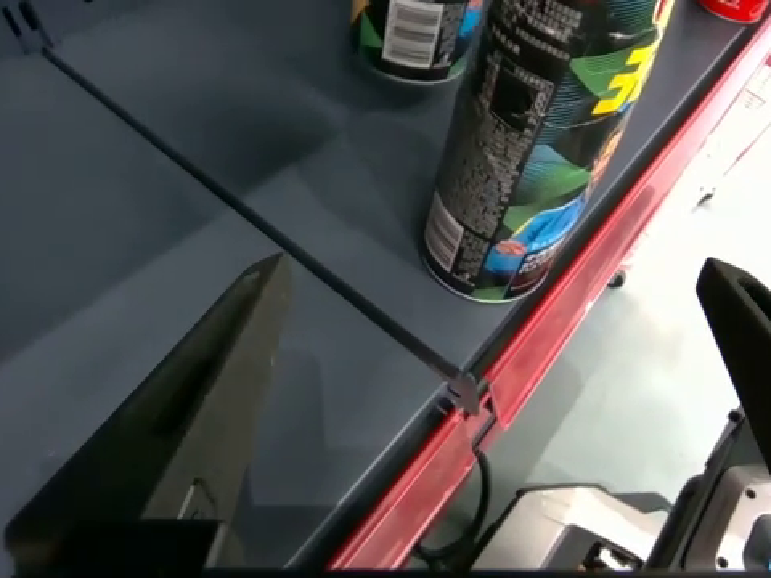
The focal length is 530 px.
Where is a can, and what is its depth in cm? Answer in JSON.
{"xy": [558, 77], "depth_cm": 15.2}
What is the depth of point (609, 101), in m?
0.16
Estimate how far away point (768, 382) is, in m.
0.10
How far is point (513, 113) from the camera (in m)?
0.17
